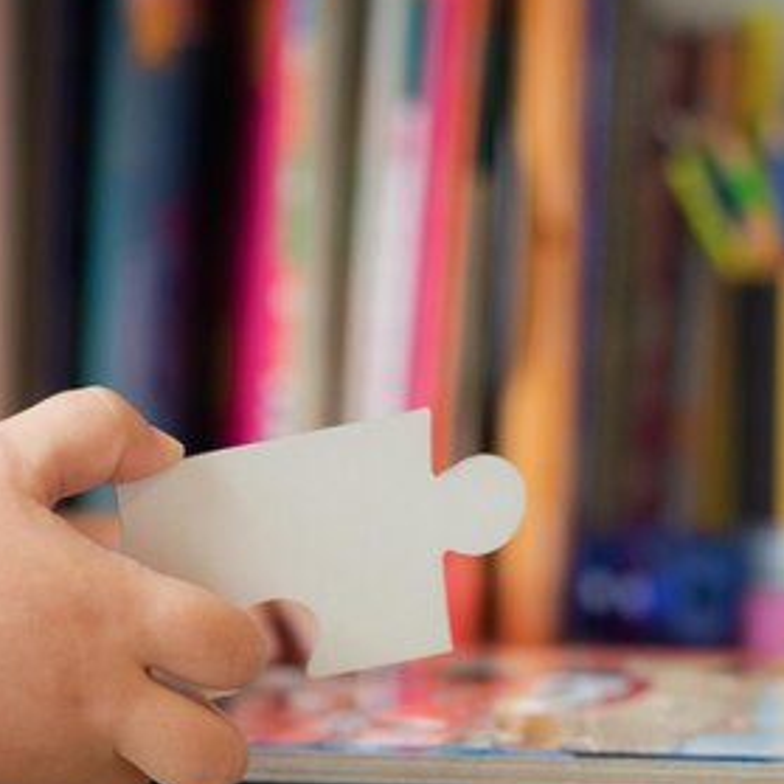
Input: quick check: the pink book near (x=439, y=209) or the book near (x=588, y=748) closer to cam?
Output: The book.
Input: Straight-line distance, the pink book near (x=439, y=209) to the book near (x=588, y=748)? No need to be exact. Spell it out.
Output: Thirteen inches.
Input: How far into the scene is the white puzzle piece near (x=330, y=532), counting from the camera? No need to be exact. Spell it out.
Output: Twenty-five inches.
Input: Longest visible extent of the white puzzle piece near (x=330, y=532)? No need to be exact. Spell it out.
Output: Three inches.
